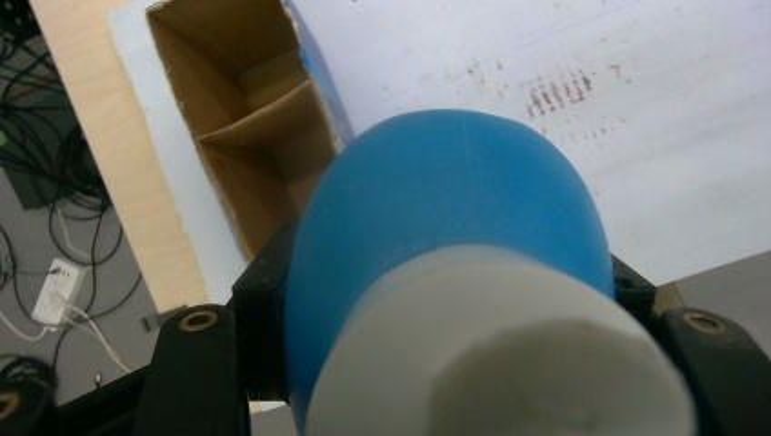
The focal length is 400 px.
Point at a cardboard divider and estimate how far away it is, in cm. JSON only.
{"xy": [226, 40], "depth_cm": 36.7}
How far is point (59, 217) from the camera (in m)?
1.177
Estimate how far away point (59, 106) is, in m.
1.087
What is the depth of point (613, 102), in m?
0.422
